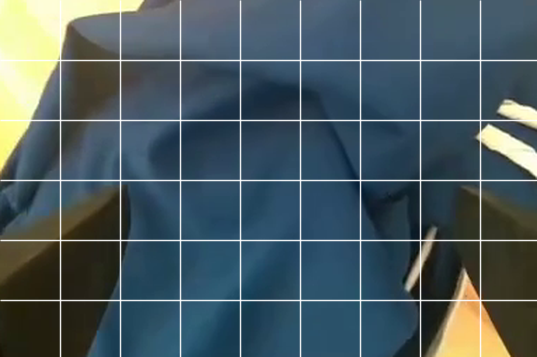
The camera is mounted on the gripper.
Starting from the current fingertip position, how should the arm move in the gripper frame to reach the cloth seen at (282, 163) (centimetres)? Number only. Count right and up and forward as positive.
[-0.2, 0.2, 2.5]

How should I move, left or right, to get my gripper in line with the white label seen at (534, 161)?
right

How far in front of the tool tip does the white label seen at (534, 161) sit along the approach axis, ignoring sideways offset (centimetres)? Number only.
4.7

